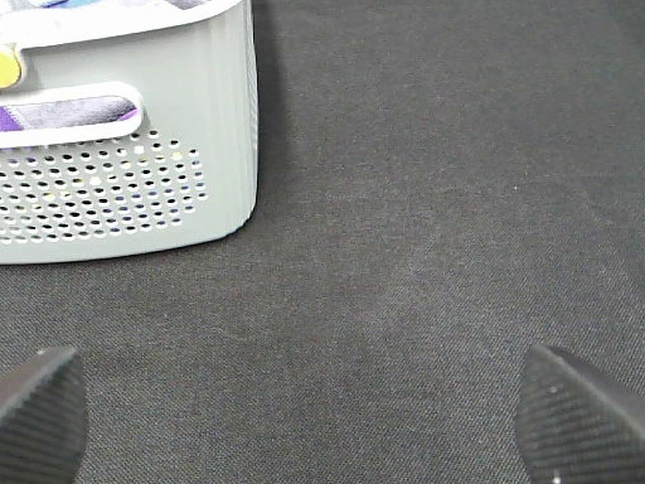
Query: Find a grey basket and give the pixel. Answer can't see it if you can't see it.
Result: (92, 165)
